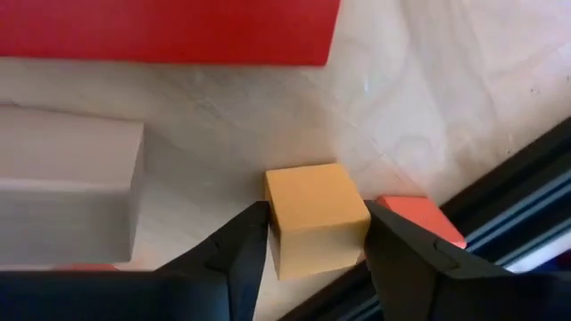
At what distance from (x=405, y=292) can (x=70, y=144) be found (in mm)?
92

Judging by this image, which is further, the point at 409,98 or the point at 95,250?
the point at 409,98

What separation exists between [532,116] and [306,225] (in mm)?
126

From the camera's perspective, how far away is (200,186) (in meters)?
0.11

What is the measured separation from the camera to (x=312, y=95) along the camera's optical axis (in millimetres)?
99

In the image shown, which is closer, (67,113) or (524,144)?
(67,113)

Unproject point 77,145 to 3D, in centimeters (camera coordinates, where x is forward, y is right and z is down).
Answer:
(7.1, -5.2, -0.4)

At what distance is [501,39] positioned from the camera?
105 millimetres

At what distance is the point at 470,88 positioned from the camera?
0.378ft

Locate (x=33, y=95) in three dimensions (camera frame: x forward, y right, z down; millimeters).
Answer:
(76, -67, -18)

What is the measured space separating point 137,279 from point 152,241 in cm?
9.4

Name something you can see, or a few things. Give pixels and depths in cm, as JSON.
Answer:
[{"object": "small orange cube", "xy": [315, 217], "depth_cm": 9.3}]

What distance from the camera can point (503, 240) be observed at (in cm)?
17.4

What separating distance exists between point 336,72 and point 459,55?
48 mm

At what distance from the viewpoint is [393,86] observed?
0.10m

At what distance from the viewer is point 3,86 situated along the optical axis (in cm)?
7.3

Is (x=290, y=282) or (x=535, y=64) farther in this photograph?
(x=290, y=282)

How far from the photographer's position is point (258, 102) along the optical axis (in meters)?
0.10
